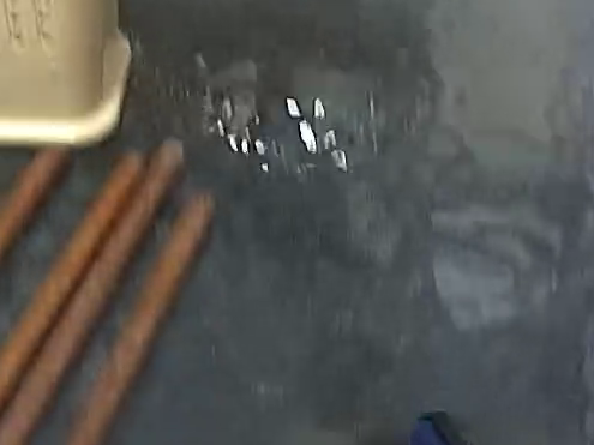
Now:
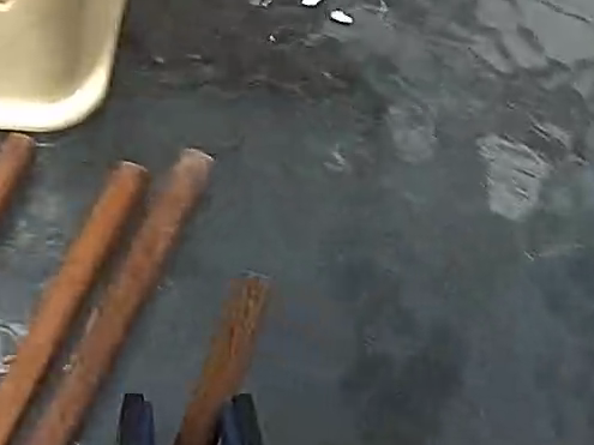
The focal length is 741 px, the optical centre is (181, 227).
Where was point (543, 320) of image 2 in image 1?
[441, 254]
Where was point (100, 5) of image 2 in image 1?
[112, 64]
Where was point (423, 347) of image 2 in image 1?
[348, 269]
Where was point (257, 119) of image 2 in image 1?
[225, 136]
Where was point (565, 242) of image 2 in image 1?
[459, 206]
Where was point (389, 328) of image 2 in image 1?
[322, 258]
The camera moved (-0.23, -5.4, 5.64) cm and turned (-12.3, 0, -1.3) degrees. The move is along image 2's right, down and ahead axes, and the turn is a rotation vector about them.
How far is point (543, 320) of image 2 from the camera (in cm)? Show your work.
Same point in image 1: (441, 254)
Lens distortion: too large to triangulate
Estimated depth ~ 14.3 cm
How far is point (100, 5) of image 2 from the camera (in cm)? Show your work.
Same point in image 1: (112, 64)
Lens distortion: too large to triangulate
Estimated depth ~ 17.1 cm
